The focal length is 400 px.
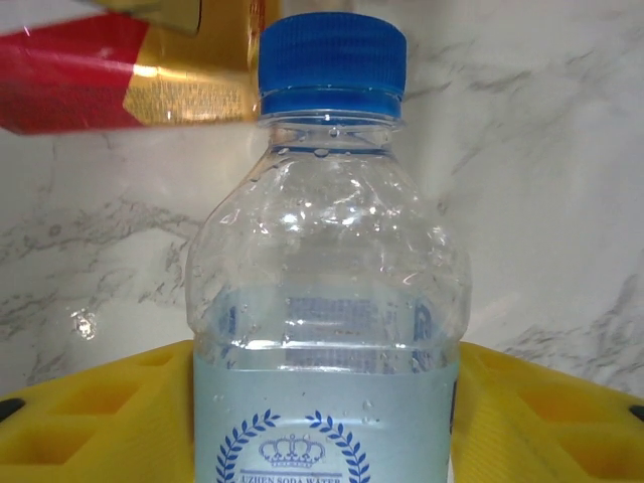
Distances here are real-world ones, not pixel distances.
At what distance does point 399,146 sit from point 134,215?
0.116 metres

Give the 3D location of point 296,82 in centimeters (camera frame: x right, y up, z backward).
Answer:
(-0.5, 3.2, -8.1)

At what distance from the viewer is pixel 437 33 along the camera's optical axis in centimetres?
17.4

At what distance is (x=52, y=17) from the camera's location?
15.6 centimetres

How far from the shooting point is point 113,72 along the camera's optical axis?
0.346 ft

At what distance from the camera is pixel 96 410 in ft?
0.239

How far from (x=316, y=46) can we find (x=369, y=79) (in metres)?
0.013

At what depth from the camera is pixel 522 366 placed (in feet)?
0.255

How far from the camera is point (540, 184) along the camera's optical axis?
18.1 cm

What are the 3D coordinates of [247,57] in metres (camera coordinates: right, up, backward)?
(-0.021, 0.052, -0.113)

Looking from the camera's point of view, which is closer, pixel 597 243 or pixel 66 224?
pixel 66 224

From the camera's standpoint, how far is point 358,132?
86mm

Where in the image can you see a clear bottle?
(327,302)

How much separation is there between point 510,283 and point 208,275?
147 millimetres

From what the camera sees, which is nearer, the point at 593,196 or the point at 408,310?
the point at 408,310

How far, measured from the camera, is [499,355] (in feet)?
0.271

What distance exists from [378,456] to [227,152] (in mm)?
131

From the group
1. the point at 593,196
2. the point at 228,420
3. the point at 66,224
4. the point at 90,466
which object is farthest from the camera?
the point at 593,196
